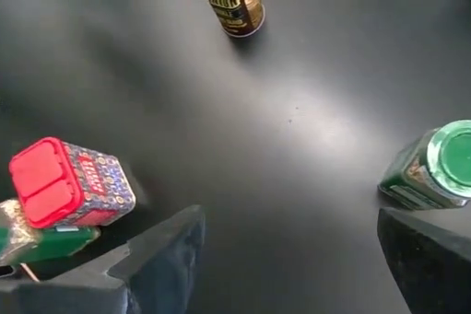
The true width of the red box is 9.1 cm.
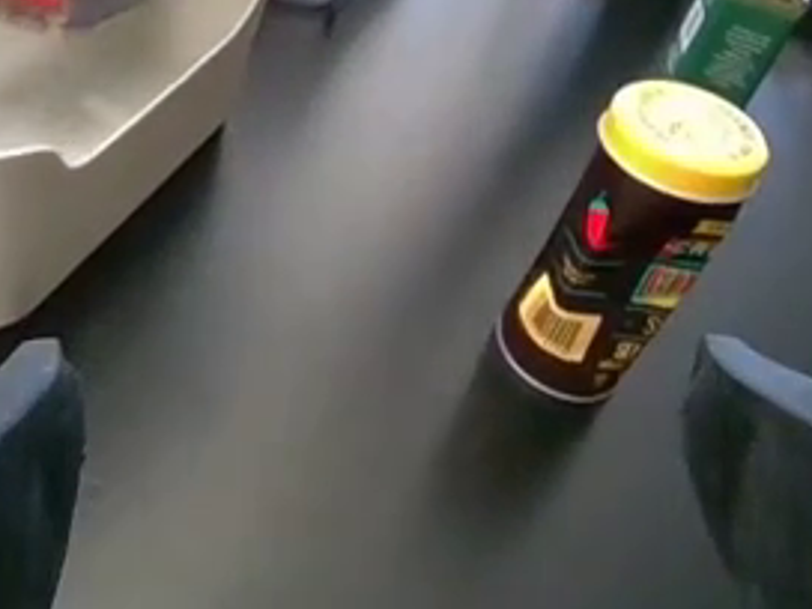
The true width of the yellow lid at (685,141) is 4.7 cm.
